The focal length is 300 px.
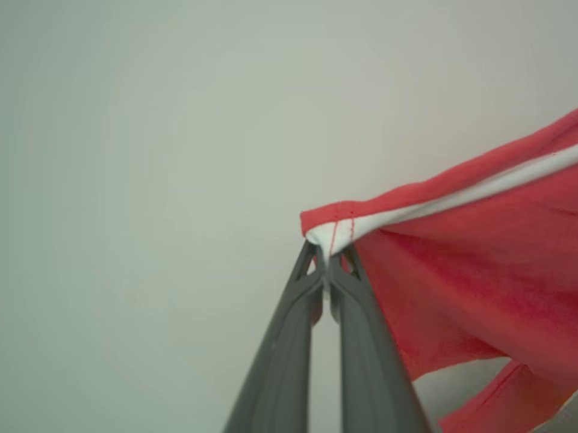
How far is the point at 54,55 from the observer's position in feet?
0.941

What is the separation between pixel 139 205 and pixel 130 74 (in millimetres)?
139

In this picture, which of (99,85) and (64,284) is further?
(99,85)

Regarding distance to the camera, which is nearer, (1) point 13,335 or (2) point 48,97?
(1) point 13,335

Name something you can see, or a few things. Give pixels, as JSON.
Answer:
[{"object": "garment", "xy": [539, 258]}]

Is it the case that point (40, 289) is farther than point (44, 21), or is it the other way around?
point (44, 21)

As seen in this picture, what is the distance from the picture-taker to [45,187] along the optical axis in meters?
0.231

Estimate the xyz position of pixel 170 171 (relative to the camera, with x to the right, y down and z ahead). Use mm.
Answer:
(-97, -37, 252)

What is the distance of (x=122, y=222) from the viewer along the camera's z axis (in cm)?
24.5

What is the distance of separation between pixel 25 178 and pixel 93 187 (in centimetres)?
4.9

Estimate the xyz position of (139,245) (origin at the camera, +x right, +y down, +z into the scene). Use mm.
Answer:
(-122, 24, 251)

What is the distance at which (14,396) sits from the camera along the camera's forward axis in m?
0.246

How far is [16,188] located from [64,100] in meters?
0.103

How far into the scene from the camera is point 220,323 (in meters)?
0.280

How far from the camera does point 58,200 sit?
23.3 centimetres

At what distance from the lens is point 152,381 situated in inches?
10.74

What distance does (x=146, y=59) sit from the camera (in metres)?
0.297

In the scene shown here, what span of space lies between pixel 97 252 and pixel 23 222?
5.3 centimetres
